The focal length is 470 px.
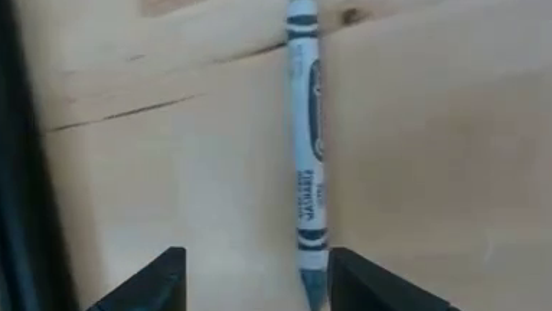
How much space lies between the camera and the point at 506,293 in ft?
0.419

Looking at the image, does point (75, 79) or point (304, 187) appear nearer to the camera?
point (304, 187)

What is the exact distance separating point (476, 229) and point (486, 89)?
36 millimetres

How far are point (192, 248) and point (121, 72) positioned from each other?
6.3cm

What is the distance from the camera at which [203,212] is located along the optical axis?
149 mm

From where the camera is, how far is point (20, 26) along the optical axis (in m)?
0.164

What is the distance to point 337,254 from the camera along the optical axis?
10.2cm

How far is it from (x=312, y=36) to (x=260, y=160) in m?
0.038

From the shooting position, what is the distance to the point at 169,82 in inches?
5.88

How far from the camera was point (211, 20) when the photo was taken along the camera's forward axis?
145mm

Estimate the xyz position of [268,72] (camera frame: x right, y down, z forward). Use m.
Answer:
(-0.003, -0.024, 0.141)

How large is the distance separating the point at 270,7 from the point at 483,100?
0.207 feet

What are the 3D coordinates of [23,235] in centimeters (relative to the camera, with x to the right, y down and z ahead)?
(-9.1, 2.8, 15.6)

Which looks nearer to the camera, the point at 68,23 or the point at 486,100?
the point at 486,100

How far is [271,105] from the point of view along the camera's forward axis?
141mm

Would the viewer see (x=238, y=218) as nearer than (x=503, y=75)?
No

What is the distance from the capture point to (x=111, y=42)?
154mm
